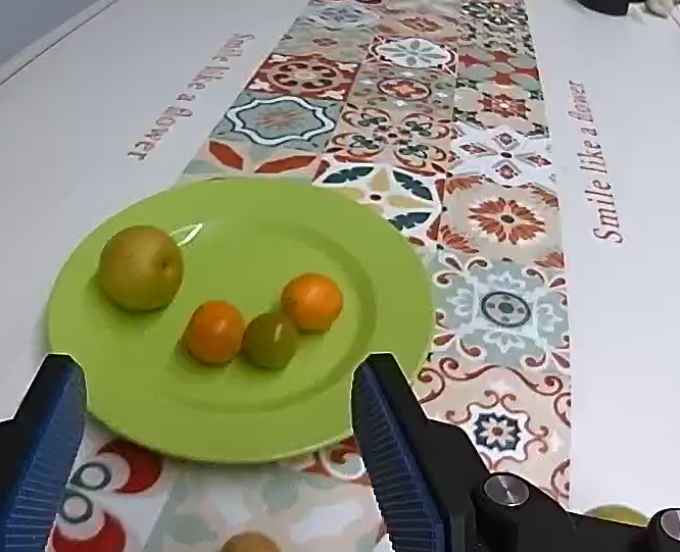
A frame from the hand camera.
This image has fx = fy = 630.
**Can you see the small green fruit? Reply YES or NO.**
YES

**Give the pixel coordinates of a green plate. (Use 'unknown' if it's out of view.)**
x=312, y=416

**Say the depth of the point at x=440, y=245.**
about 42.5 cm

